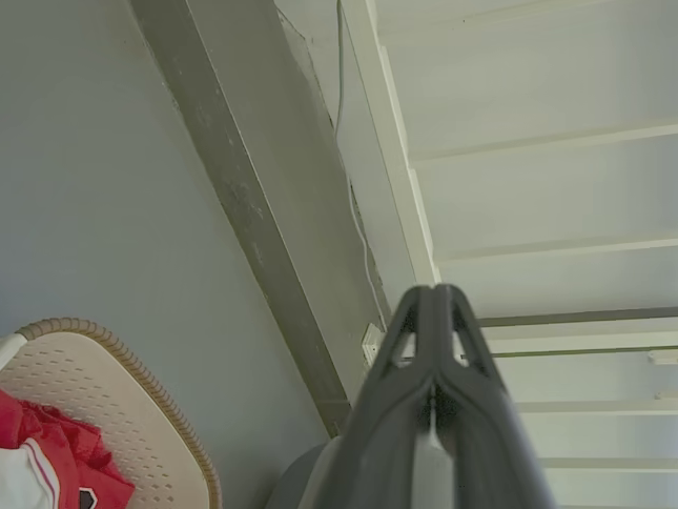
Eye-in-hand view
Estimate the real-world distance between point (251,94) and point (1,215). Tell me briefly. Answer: Looks like 0.370 m.
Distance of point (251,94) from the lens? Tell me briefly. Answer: It's about 0.758 m away.
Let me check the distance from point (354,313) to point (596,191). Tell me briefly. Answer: Straight line: 0.510 m.
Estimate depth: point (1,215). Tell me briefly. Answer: It's about 0.498 m away.
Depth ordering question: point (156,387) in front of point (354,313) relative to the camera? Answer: Yep.
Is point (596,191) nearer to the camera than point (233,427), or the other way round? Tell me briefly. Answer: Point (233,427), it seems.
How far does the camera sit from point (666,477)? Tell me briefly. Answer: Maybe 1.046 m.
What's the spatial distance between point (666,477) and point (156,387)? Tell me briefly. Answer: Estimated: 1.144 m.
